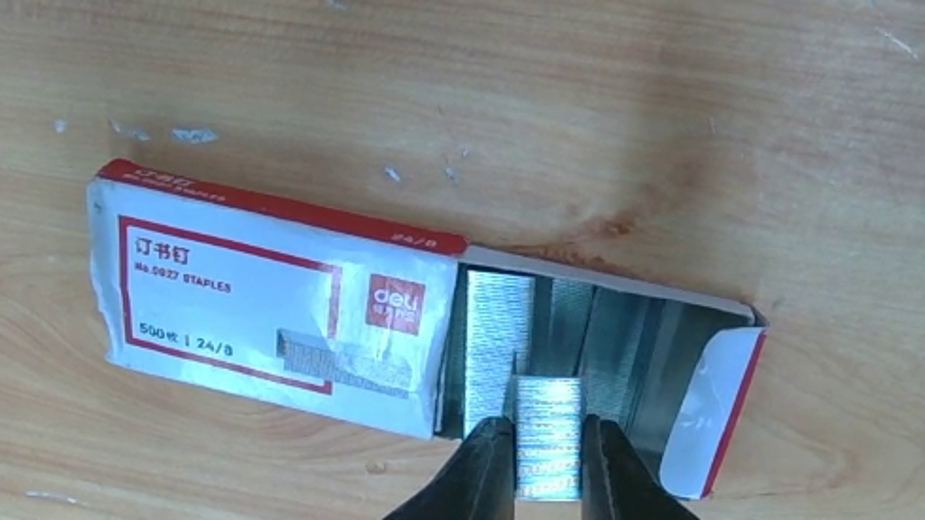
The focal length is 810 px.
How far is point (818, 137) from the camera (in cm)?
13.4
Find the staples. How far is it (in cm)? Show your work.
Pixel: (545, 401)
Edges: (549, 379), (549, 500)
Apparent span = 500 - 379 = 121 px
Physical span ~ 2.2 cm
Depth = focal length * physical span / apparent span = 810 * 2.2 / 121 = 14.7 cm
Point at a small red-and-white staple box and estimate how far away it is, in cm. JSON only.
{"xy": [261, 303], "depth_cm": 14.9}
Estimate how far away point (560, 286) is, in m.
0.144
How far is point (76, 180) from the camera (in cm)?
15.7
